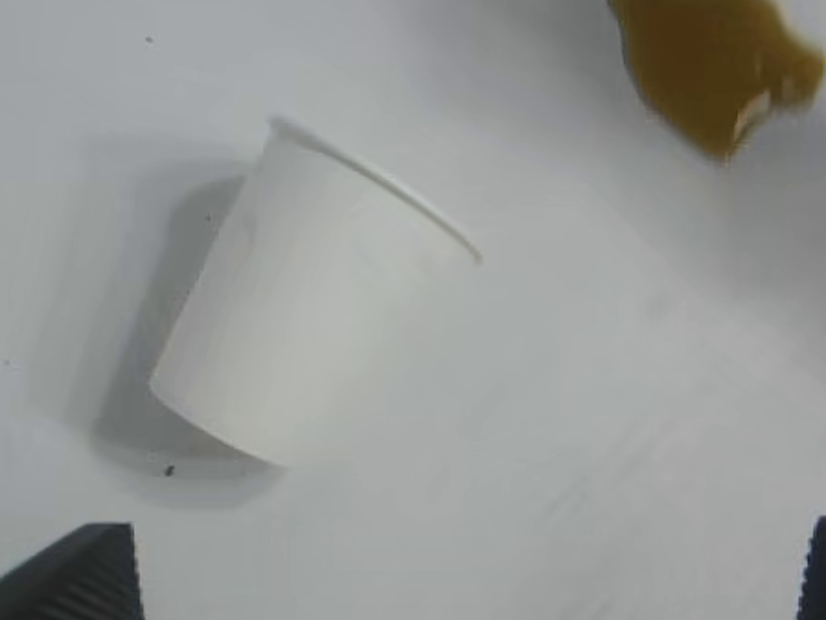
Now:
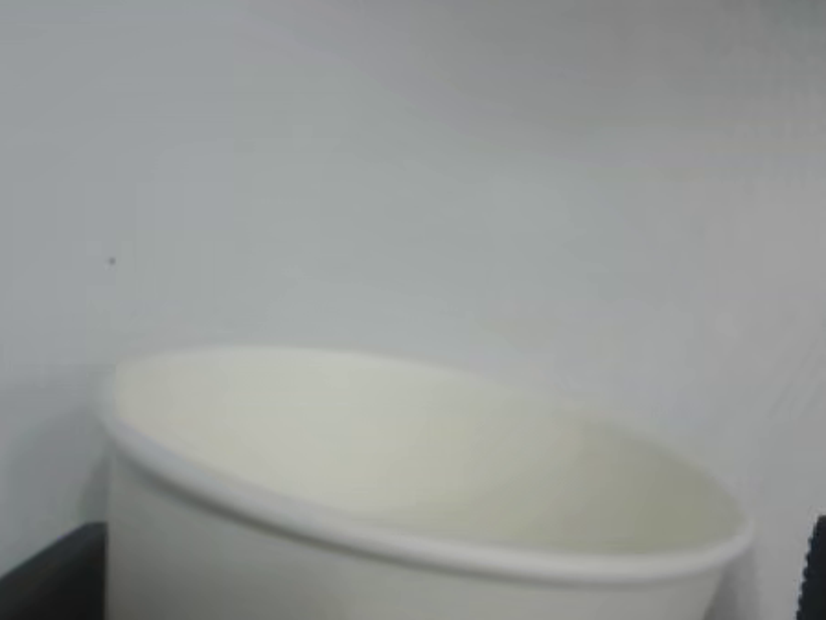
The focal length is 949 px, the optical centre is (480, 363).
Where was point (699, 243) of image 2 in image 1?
[495, 179]
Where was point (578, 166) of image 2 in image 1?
[453, 127]
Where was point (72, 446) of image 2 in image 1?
[175, 166]
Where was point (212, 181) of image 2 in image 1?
[286, 73]
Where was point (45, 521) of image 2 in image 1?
[149, 196]
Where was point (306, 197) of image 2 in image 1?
[327, 95]
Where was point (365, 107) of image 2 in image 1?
[367, 67]
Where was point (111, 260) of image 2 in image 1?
[226, 90]
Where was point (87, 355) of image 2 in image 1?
[198, 128]
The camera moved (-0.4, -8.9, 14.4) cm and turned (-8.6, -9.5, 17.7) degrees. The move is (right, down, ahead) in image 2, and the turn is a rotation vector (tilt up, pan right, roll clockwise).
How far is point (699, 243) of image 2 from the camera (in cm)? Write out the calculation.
Same point in image 1: (495, 179)
Lens distortion: small
Corrected for the turn = (495, 179) rotated by (8.6, 9.5, -17.7) degrees = (573, 4)
Parallax in y = 4 - 243 = -239 px
Pixels from centre = 4 - 363 = -359 px
Depth = (focal length * move down - pixels from centre * move ahead) / parallax = (949 * (-8.9) - (-359) * 14.4) / (-239) = (-8446.1 - (-5169.6)) / (-239) = -3276.5 / (-239) = 13.7 cm
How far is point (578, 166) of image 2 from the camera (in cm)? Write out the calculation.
Same point in image 1: (453, 127)
Lens distortion: small
Corrected for the turn = (453, 127) rotated by (8.6, 9.5, -17.7) degrees = (514, -34)
Parallax in y = -34 - 166 = -200 px
Pixels from centre = -34 - 363 = -397 px
Depth = (focal length * move down - pixels from centre * move ahead) / parallax = (949 * (-8.9) - (-397) * 14.4) / (-200) = (-8446.1 - (-5716.8)) / (-200) = -2729.3 / (-200) = 13.6 cm
